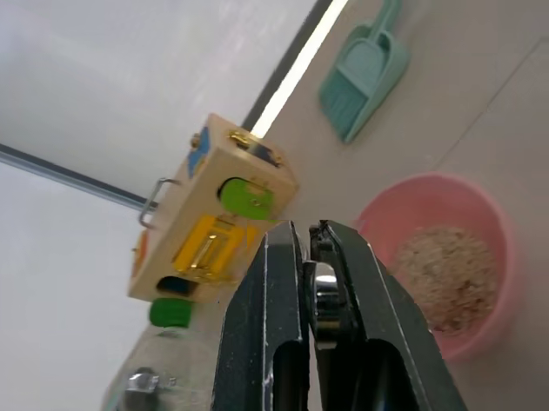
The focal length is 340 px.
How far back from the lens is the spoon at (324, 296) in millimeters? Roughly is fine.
63

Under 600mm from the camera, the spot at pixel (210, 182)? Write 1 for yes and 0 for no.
1

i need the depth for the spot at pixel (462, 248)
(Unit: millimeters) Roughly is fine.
245

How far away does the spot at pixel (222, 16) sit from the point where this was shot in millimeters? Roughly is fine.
682

